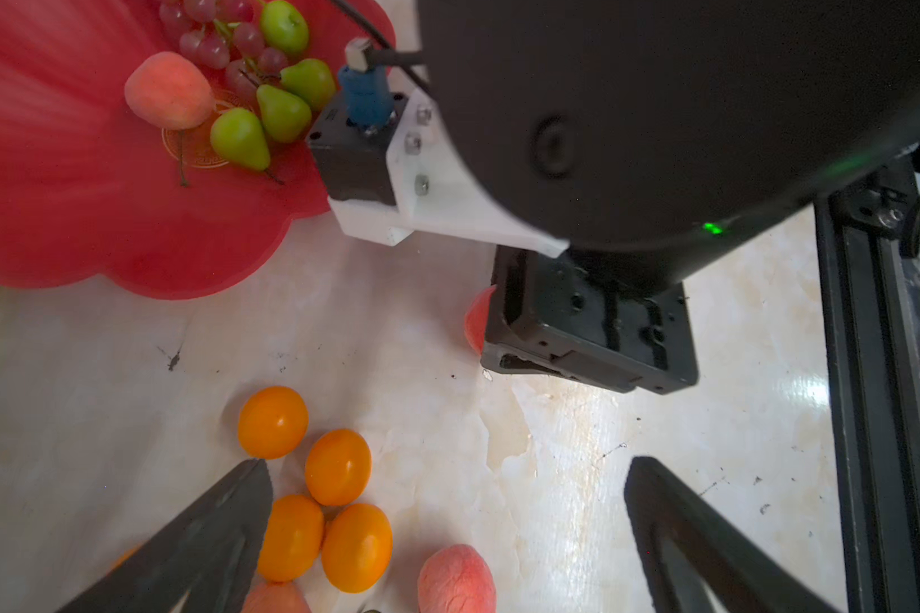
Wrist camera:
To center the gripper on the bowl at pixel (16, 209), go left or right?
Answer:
left
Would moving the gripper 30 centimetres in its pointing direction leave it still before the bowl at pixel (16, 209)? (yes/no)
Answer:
no
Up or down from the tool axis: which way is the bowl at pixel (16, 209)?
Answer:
up
